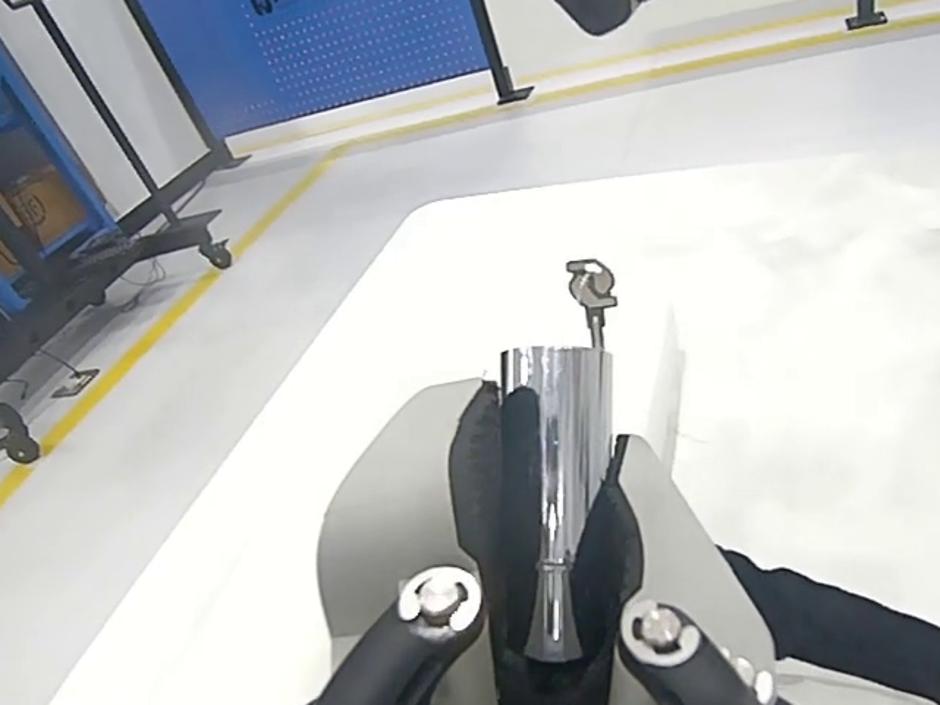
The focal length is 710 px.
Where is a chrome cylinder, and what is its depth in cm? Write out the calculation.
Pixel: (555, 395)
Edge pixels: (557, 348), (557, 661)
Size in the image = 661 - 348 = 313 px
True size ~ 5.5 cm
Distance from the camera = focal length * true size / size in the image = 710 * 5.5 / 313 = 12.5 cm
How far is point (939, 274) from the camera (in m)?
0.429
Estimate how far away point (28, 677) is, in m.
1.238
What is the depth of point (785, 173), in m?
0.567
